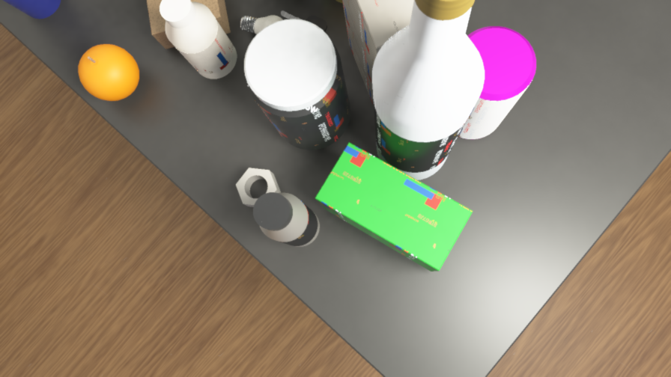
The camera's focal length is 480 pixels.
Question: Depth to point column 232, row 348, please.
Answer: Approx. 45.0 inches.

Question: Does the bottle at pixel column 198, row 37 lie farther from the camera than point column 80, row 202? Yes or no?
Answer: No.

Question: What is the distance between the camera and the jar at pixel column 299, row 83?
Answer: Approx. 15.5 inches.

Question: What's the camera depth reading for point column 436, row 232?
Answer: Approx. 16.5 inches.

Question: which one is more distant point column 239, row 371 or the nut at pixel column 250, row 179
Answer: Point column 239, row 371.

